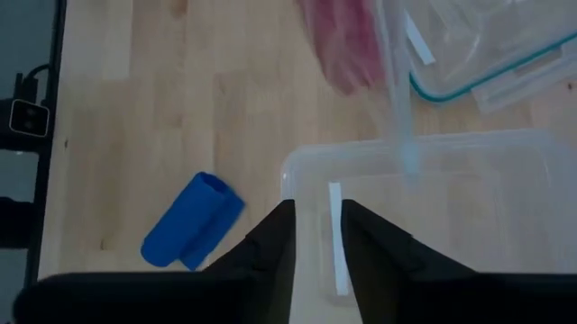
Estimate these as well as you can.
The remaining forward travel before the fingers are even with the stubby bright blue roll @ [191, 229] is 0.179m.
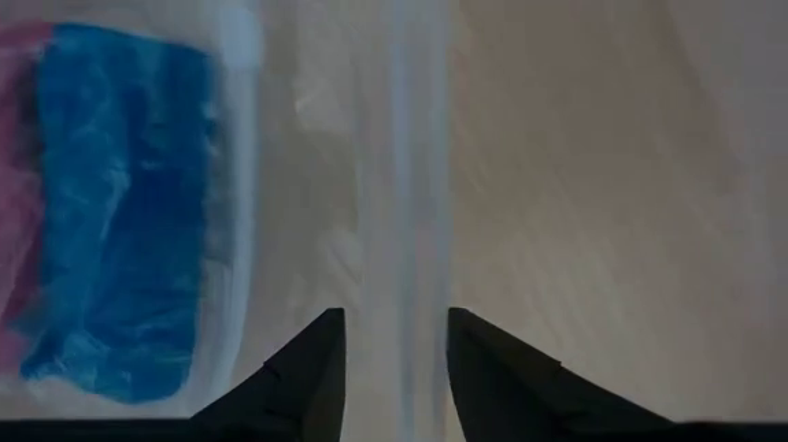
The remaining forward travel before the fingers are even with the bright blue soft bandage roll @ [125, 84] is 0.034m.
